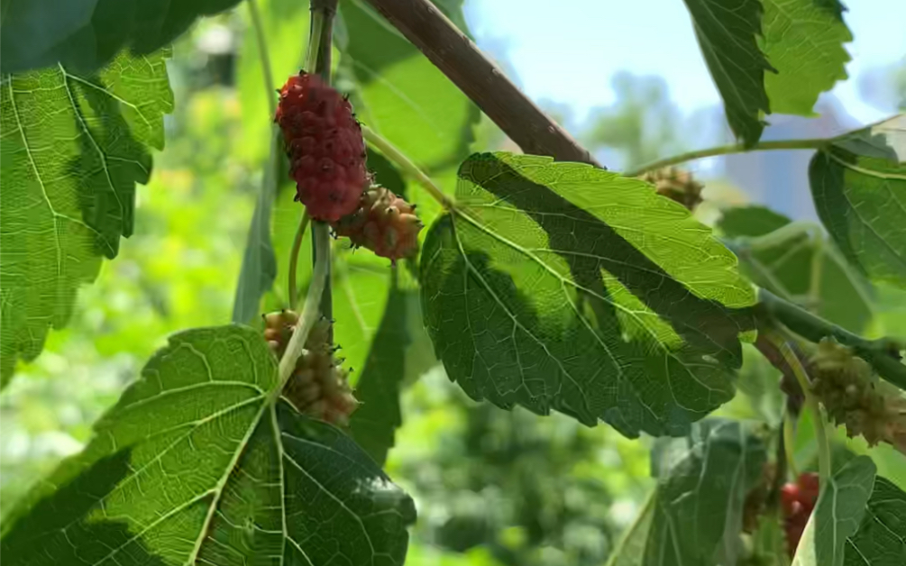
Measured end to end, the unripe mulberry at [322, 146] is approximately 0.023 m.
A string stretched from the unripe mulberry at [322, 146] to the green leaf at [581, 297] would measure 0.047 m.
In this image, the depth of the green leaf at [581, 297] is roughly 0.232 m.
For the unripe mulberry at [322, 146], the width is 0.012 m.
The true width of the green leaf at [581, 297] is 0.040 m.
